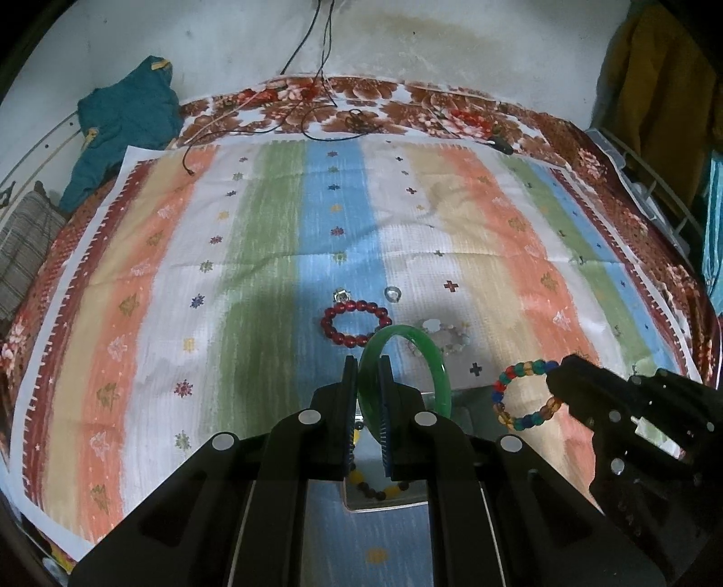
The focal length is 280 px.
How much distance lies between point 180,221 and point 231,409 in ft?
1.121

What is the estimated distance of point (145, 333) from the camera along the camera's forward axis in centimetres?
27.2

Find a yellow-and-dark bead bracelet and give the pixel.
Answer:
[379, 483]

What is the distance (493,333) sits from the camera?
323 millimetres

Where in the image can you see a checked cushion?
[22,253]

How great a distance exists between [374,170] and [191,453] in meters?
0.544

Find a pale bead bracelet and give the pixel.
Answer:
(440,336)

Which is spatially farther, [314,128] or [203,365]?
[314,128]

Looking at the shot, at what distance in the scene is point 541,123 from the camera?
745 millimetres

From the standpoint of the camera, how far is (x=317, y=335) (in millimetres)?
305

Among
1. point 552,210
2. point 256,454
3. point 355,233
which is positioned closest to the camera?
point 256,454

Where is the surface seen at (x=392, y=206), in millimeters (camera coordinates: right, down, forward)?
(43, -153, 445)

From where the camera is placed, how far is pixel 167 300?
0.993 ft

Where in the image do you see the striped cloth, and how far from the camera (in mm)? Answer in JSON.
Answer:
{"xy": [271, 253], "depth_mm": 366}

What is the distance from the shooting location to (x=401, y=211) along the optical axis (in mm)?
438

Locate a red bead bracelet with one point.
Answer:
(355,323)

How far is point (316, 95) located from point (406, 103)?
0.285 meters

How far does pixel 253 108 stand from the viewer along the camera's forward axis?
0.638 metres

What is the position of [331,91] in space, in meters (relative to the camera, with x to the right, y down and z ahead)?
(-0.110, -0.658, 0.703)

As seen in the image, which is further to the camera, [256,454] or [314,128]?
[314,128]

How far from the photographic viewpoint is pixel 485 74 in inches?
27.62

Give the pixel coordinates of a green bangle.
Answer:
[440, 365]

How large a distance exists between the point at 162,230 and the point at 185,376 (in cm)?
27.9
